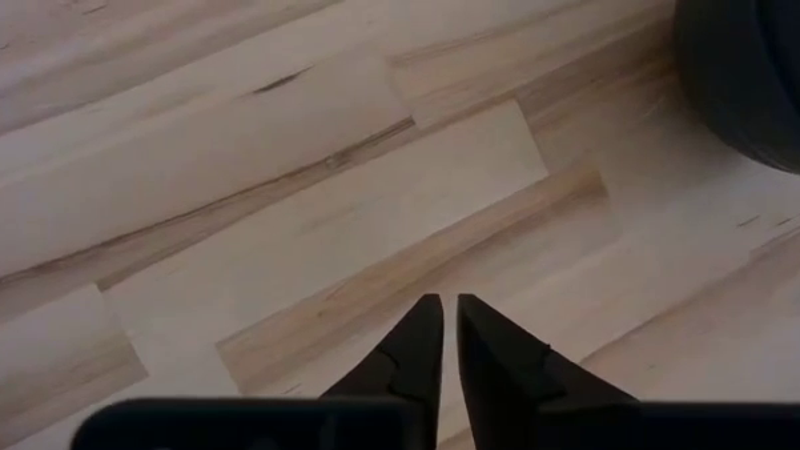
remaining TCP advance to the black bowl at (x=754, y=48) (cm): 6.6
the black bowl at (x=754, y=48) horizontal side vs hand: right
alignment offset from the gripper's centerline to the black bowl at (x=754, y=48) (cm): right: 10.8 and up: 6.9
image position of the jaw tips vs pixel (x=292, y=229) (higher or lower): lower
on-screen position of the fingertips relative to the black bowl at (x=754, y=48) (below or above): below
